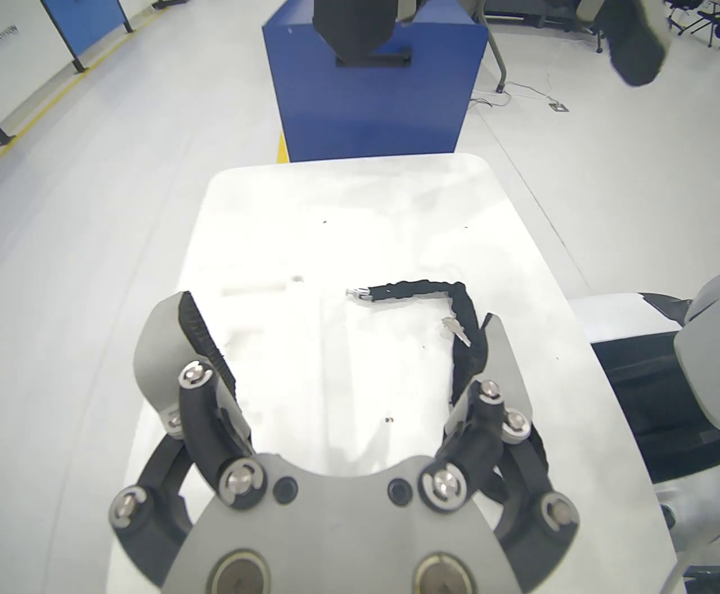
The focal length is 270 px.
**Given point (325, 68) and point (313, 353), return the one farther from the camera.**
Point (325, 68) lies farther out.

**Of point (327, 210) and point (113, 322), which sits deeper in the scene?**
Looks like point (113, 322).

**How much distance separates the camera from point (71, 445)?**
Close to 86.6 cm.

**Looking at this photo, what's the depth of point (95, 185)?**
I'd say 158.9 cm.

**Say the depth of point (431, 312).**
Point (431, 312) sits about 38.8 cm away.

